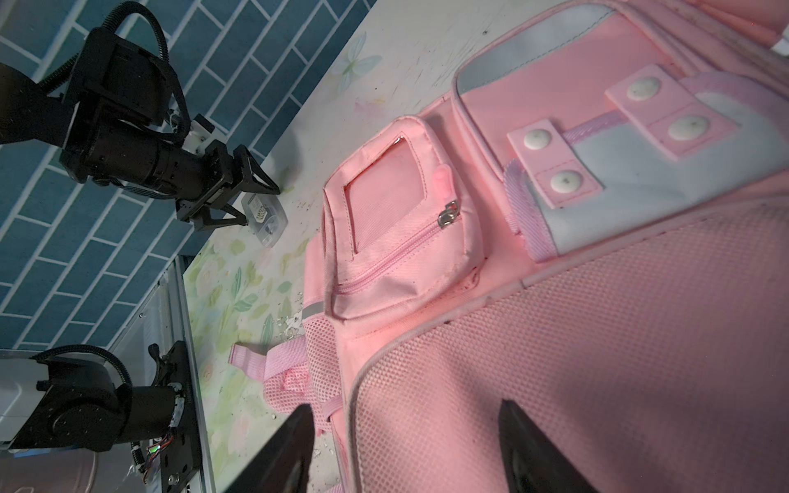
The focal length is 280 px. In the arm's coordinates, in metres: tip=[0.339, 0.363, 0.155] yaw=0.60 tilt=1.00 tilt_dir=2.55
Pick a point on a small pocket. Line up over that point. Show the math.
Small pocket: at (404, 242)
Spot straight below the gripper: (442, 411)
Error right in the picture ~ -0.024 m
Error up in the picture ~ 0.092 m
Picture right, in the arm's axes = (cos(yaw), sin(yaw)) = (cos(0.60), sin(0.60)) = (0.825, 0.565)
Picture up, in the arm's axes = (-sin(yaw), cos(yaw)) = (-0.565, 0.825)
Move = error right * picture right + error up * picture up = -0.024 * (0.825, 0.565) + 0.092 * (-0.565, 0.825) = (-0.072, 0.062) m
New position = tip + move = (0.339, 0.363) + (-0.072, 0.062) = (0.267, 0.425) m
Length of the move = sqrt((-0.072)**2 + 0.062**2) = 0.095 m
Lined up already (within 0.02 m)? 0.095 >= 0.02, so no
